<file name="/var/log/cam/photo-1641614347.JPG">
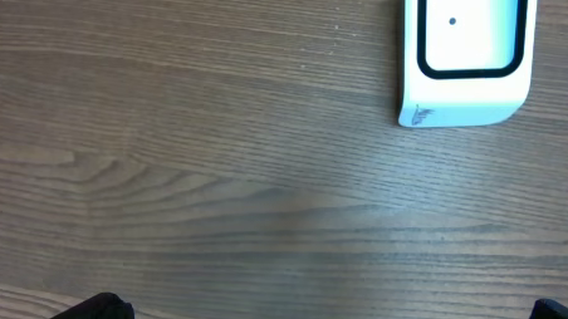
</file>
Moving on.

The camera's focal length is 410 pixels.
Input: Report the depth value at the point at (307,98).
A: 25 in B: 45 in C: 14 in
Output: C
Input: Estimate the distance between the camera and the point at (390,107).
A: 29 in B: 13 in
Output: B
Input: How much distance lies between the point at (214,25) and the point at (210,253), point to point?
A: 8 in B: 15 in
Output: A
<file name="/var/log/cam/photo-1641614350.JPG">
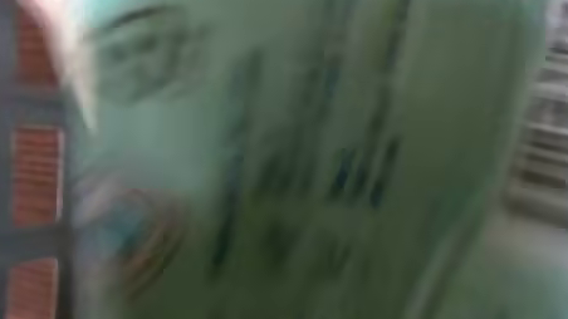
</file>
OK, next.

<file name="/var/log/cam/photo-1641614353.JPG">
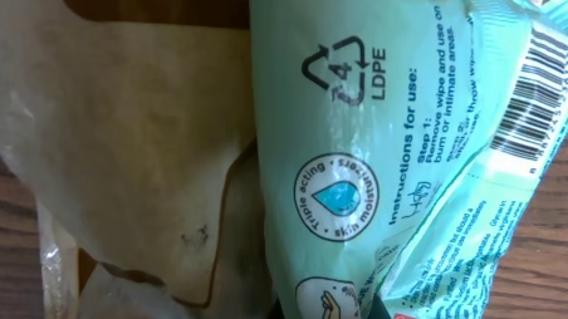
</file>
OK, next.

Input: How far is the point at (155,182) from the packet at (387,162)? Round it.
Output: 3 in
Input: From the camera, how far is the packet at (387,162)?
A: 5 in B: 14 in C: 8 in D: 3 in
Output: D
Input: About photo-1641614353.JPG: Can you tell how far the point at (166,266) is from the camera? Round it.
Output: 5 in
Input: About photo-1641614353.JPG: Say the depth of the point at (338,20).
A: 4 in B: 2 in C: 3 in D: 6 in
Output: C
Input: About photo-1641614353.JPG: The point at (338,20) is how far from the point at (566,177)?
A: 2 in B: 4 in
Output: B
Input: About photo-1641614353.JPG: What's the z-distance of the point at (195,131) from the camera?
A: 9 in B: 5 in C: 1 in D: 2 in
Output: B
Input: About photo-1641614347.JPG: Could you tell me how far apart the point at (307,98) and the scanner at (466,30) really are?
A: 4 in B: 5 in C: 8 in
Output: B
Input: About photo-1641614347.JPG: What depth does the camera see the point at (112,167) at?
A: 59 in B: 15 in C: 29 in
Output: B
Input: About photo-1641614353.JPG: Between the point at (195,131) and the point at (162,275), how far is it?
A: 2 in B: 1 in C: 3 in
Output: A
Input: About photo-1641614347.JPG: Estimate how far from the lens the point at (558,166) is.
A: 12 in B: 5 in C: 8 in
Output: A
